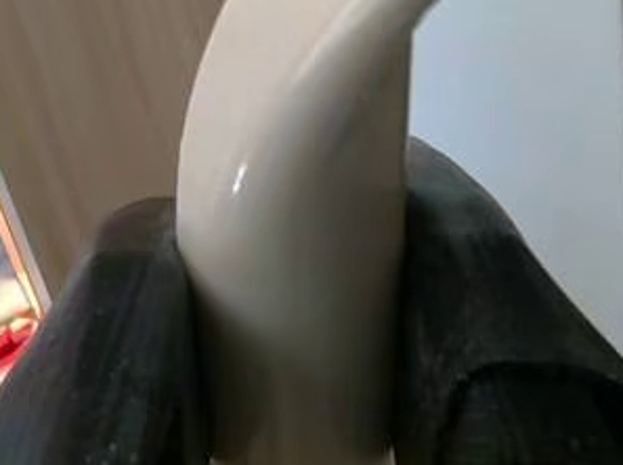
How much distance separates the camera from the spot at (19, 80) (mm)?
~877 mm
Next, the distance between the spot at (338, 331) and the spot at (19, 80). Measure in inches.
~34.7 in
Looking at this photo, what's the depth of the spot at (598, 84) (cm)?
~73.4 cm
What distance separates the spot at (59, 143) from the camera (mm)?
~924 mm
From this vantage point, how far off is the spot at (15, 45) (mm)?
~862 mm
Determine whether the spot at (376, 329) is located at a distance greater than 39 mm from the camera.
yes
